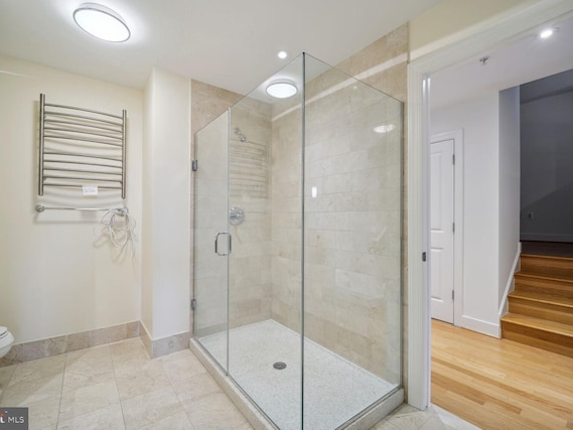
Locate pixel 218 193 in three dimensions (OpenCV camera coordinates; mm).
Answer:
(-597, -184, 2333)

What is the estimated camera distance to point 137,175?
2585 millimetres

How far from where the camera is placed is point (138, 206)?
259 cm

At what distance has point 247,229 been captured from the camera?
7.62ft

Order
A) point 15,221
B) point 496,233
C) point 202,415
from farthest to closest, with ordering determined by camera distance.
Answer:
1. point 496,233
2. point 15,221
3. point 202,415

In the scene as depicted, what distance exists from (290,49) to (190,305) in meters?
2.31

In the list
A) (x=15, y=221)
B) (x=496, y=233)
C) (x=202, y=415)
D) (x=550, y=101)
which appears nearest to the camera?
(x=202, y=415)

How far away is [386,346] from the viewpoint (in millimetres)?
1778

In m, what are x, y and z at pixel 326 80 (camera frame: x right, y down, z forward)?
(0.28, -0.94, 1.89)

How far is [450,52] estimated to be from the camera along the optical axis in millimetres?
1535

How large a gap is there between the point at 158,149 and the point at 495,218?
129 inches

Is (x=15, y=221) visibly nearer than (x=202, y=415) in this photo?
No

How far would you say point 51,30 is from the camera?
1.76 metres

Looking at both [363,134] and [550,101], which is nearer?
[363,134]

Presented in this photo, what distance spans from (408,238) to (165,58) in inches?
88.9

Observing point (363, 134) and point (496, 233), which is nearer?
point (363, 134)

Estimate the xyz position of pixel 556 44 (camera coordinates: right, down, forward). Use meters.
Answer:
(1.92, -1.21, 1.96)

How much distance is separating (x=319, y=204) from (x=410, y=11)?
51.0 inches

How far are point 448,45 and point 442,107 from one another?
1.82m

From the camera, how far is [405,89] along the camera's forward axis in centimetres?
175

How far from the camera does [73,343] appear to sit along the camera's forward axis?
2286mm

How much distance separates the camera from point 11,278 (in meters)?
2.05

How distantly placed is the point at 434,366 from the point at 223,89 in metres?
3.09
